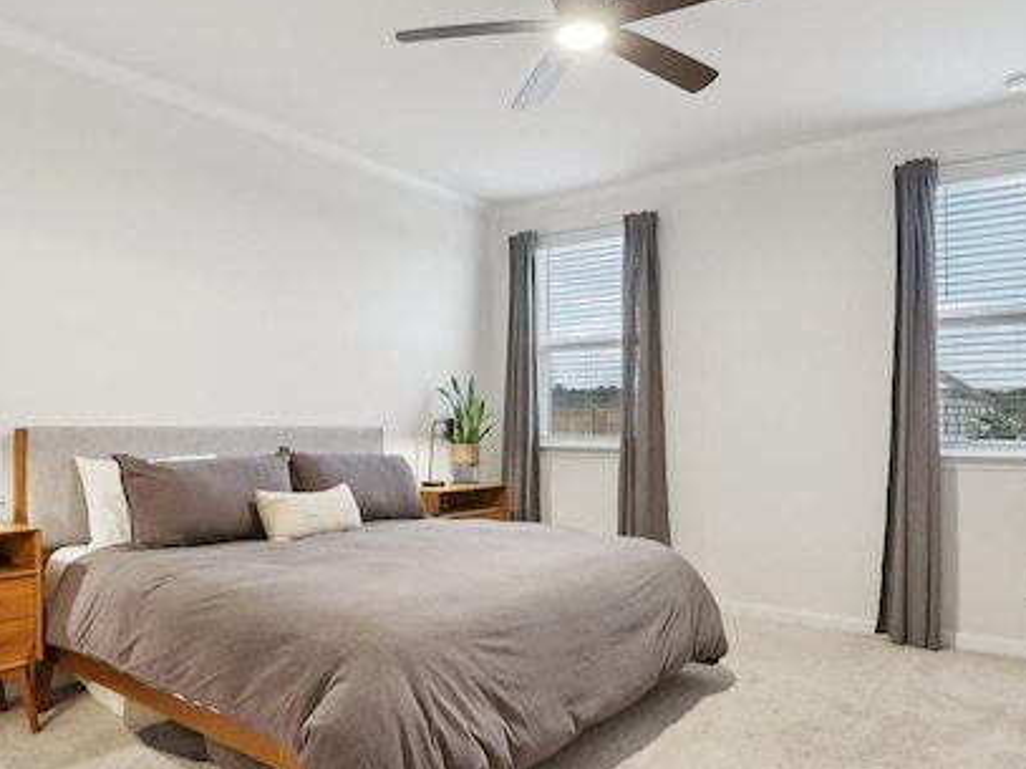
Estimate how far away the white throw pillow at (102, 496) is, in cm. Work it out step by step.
Edge pixels: (96, 457), (111, 545)
Actual span: about 35.9 cm
Apparent span = sqrt((111 - 96)^2 + (545 - 457)^2) = 89 px
Focal length: about 800 px
Depth = focal length * actual span / apparent span = 800 * 35.9 / 89 = 322.7 cm
